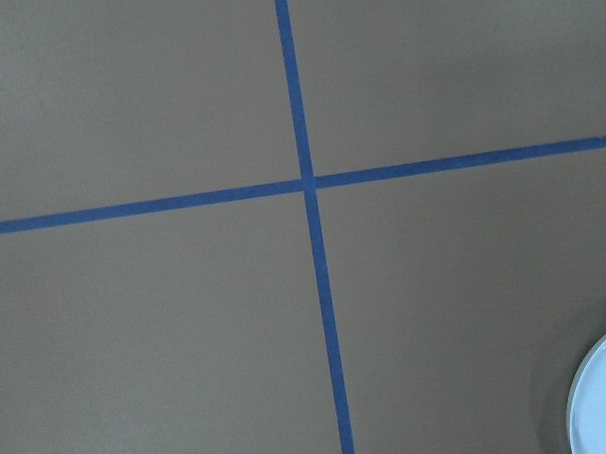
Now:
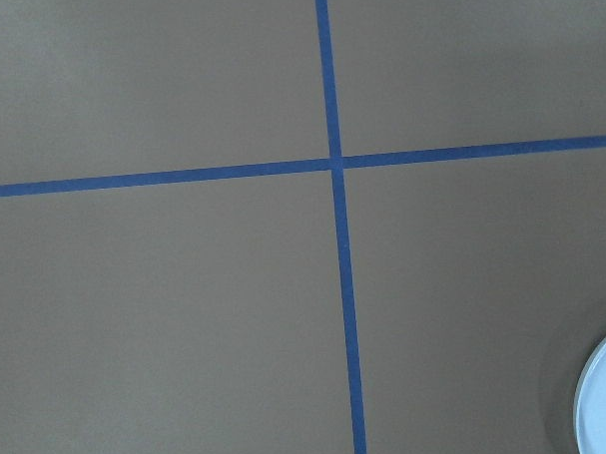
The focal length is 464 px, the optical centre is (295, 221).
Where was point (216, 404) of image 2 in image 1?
[210, 397]
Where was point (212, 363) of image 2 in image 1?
[202, 355]
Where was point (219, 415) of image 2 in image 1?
[214, 409]
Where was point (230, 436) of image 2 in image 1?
[227, 430]
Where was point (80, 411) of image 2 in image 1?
[65, 416]
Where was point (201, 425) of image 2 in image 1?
[196, 421]
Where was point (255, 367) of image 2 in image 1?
[248, 355]
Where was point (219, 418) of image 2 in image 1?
[214, 412]
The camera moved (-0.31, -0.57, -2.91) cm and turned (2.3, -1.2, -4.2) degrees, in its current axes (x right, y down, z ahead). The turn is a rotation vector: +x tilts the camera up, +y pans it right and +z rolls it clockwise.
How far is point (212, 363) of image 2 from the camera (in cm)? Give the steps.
In image 1: (202, 355)
Lens distortion: small
Corrected for the turn = (202, 355) rotated by (-2.3, 1.2, 4.2) degrees = (201, 368)
Parallax in x = 201 - 212 = -11 px
Pixels from centre = 201 - 295 = -94 px
Depth = (focal length * move right - pixels from centre * move ahead) / parallax = (464 * (-0.31) - (-94) * (-2.91)) / (-11) = (-143.84 - 273.54) / (-11) = -417.38 / (-11) = 37.9 cm
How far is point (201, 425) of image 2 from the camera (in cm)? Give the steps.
In image 1: (196, 421)
Lens distortion: small
Corrected for the turn = (196, 421) rotated by (-2.3, 1.2, 4.2) degrees = (189, 435)
Parallax in x = 189 - 201 = -12 px
Pixels from centre = 189 - 295 = -106 px
Depth = (focal length * move right - pixels from centre * move ahead) / parallax = (464 * (-0.31) - (-106) * (-2.91)) / (-12) = (-143.84 - 308.46) / (-12) = -452.3 / (-12) = 37.7 cm
